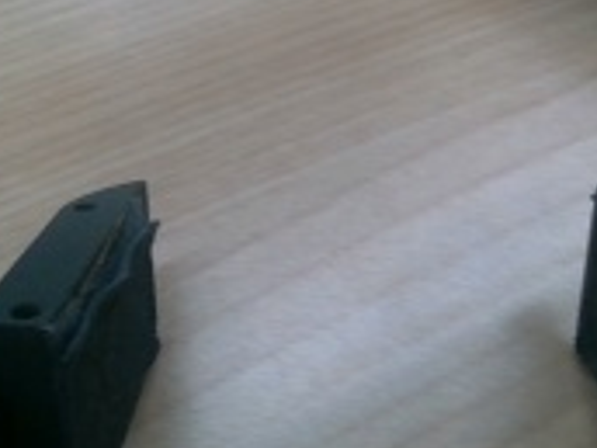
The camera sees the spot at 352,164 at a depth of 4.6 inches.
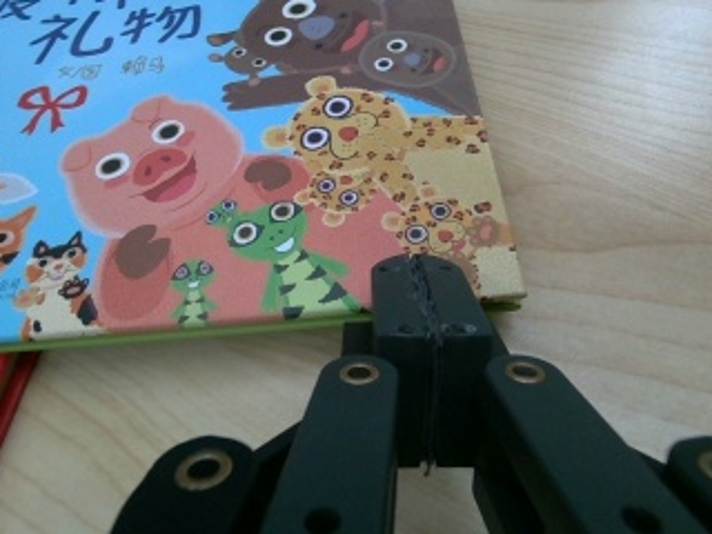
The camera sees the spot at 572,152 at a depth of 5.8 inches.
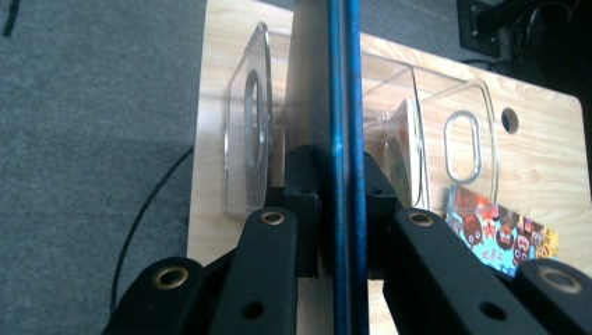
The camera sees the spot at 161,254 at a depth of 34.4 inches.
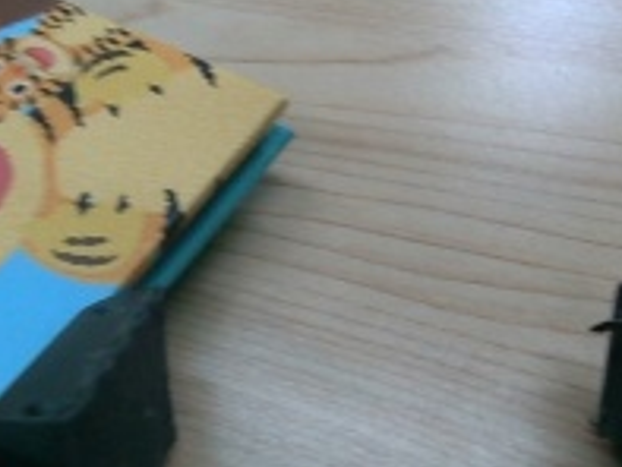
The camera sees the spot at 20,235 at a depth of 4.0 inches.
